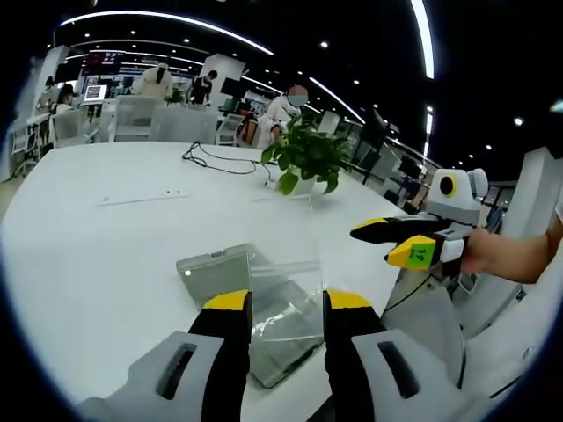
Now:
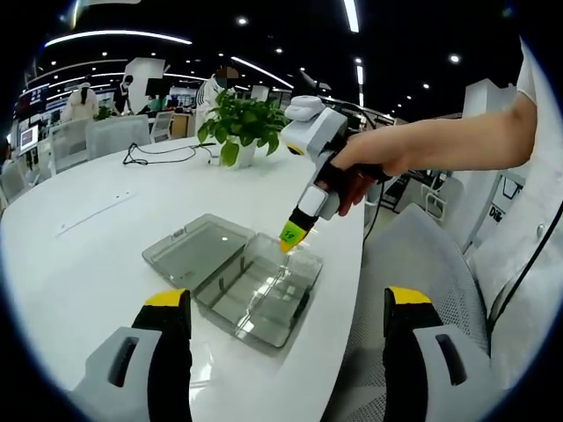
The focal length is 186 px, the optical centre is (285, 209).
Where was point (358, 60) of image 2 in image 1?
[429, 108]
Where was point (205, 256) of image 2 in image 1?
[234, 285]
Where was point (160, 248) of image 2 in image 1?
[195, 263]
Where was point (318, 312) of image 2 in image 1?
[316, 366]
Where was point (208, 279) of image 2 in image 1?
hidden
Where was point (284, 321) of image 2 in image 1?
[281, 364]
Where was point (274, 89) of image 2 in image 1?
[346, 119]
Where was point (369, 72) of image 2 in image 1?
[439, 123]
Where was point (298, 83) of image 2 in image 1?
[369, 119]
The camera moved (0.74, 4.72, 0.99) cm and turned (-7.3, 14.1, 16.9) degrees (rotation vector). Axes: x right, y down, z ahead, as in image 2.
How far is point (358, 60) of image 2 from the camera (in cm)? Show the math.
In image 1: (429, 108)
Lens distortion: too large to triangulate
Estimated depth ≈ 286.6 cm
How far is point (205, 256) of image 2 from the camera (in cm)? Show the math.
In image 1: (234, 285)
Lens distortion: too large to triangulate
Estimated depth ≈ 25.7 cm
